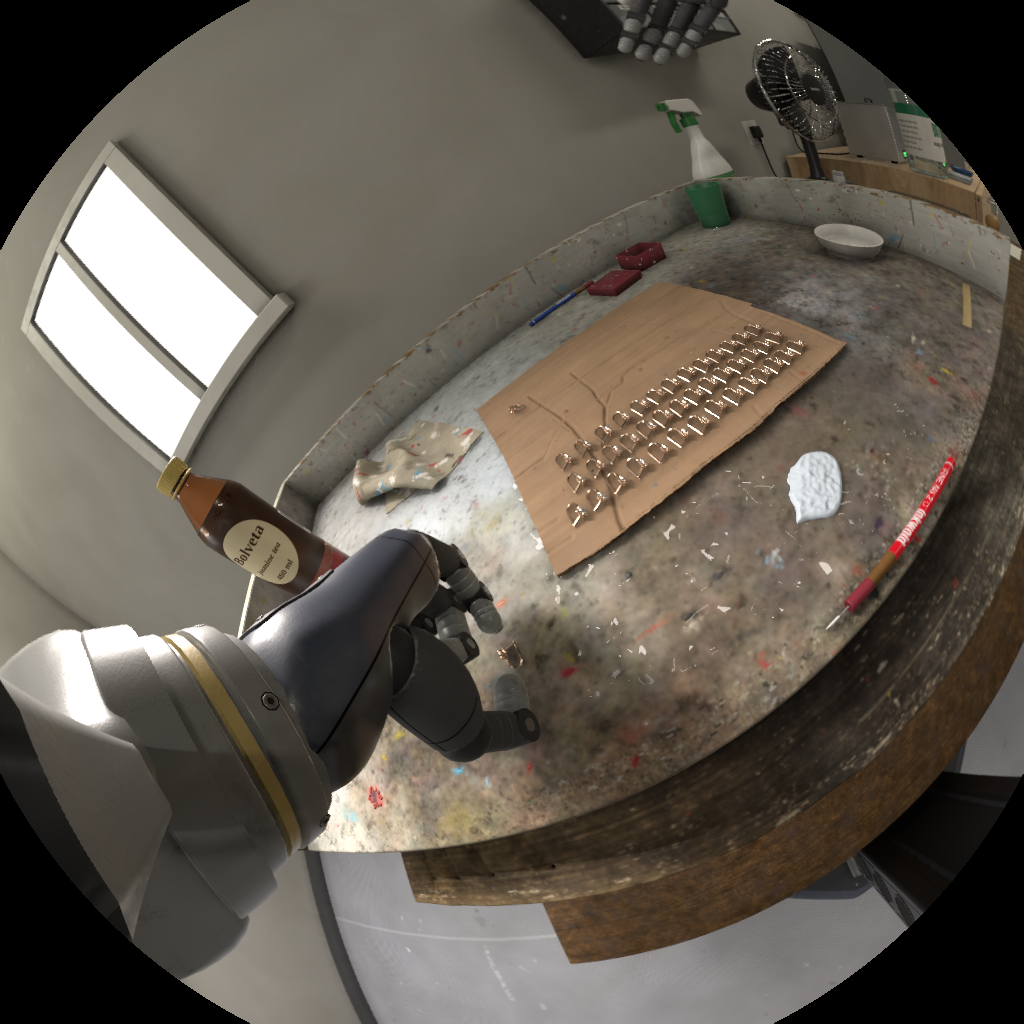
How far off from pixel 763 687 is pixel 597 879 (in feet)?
0.453

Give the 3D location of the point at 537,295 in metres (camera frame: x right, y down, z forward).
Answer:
(0.036, -0.308, 0.426)

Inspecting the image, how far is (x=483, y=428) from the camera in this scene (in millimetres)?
336

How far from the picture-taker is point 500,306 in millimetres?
423

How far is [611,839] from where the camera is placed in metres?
0.120

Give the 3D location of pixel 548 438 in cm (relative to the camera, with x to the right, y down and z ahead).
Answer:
(2.8, -5.7, 26.5)

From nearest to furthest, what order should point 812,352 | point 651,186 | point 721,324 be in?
point 812,352 < point 721,324 < point 651,186

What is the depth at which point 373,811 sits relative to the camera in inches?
6.37

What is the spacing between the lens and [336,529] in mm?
418

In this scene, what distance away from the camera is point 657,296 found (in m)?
0.298

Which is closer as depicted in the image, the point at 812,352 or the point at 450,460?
the point at 812,352

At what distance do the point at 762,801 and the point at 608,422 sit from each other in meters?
0.255

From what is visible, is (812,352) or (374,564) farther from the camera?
(812,352)

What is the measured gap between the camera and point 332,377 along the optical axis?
1.896 ft

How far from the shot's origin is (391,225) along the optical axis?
1.425ft

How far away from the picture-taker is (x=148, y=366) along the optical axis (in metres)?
0.376

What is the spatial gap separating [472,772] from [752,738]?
0.148 m

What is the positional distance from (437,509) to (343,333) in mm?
473

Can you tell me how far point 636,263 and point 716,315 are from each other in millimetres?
196

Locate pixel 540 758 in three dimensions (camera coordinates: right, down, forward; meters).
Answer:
(0.014, 0.121, 0.140)

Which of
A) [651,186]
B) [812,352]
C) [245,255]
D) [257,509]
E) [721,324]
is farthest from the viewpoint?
[651,186]

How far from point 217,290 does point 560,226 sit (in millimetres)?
664

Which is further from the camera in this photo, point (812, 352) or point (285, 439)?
point (285, 439)
